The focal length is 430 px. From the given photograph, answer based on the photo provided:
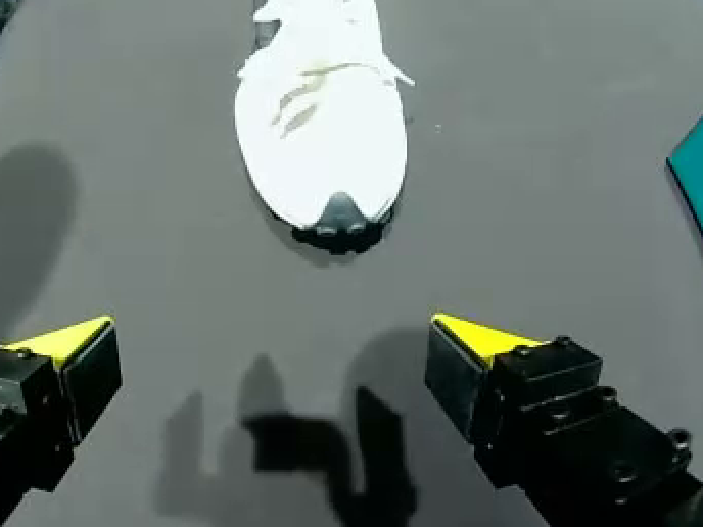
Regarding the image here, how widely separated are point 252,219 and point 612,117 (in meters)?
0.30

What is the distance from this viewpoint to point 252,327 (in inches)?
9.63

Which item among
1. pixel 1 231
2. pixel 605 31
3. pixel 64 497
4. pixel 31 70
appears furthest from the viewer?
pixel 605 31

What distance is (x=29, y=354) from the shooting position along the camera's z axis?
76 mm

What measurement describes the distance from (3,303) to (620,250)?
43.6 cm

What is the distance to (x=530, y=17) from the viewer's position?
0.34 metres

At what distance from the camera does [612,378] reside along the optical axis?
237 millimetres

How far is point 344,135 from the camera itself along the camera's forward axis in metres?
0.22

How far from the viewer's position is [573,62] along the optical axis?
0.33 meters

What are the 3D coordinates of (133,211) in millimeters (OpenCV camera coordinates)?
(-146, -32, 265)

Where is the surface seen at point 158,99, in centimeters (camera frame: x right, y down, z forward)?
(-15.1, -12.7, 29.8)

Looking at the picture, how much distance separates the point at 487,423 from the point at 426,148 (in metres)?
0.23

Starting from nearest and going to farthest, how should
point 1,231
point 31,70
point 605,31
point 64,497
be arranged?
point 64,497 → point 1,231 → point 31,70 → point 605,31

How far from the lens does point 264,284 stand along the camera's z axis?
0.25 meters

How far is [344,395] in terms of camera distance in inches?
9.22

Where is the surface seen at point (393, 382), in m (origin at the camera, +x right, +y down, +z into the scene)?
(0.025, 0.067, 0.237)

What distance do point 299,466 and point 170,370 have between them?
0.09 meters

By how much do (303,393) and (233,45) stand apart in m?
0.28

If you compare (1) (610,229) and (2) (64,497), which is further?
(1) (610,229)

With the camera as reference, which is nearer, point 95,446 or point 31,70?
point 95,446

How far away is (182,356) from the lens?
23.6cm

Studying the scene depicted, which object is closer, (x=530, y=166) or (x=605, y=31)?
(x=530, y=166)

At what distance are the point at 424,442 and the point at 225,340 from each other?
5.00 inches
